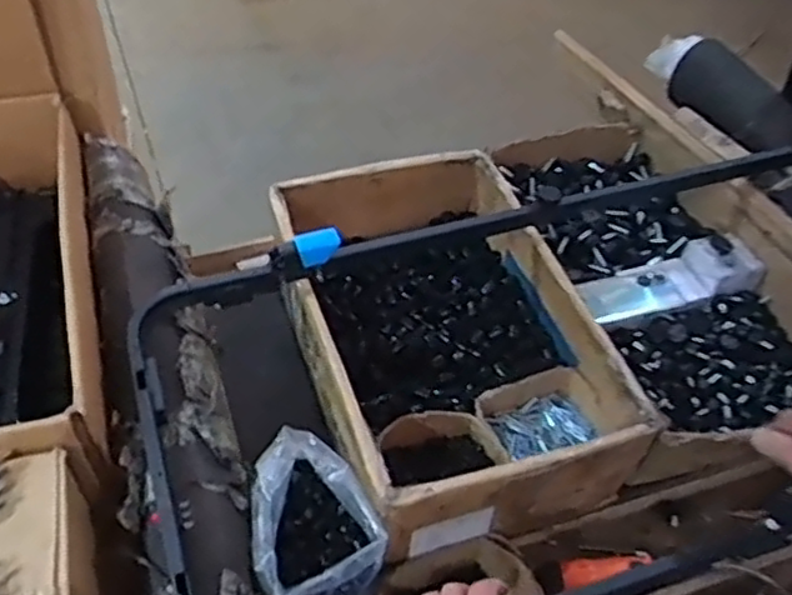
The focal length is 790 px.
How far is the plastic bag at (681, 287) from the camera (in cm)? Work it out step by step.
Edges: (584, 302), (757, 258)
Actual size ~ 26.4 cm
Apparent size = sqrt((757 - 584)**2 + (302 - 258)**2) = 179 px
Distance = focal length * actual size / apparent size = 790 * 26.4 / 179 = 116.5 cm
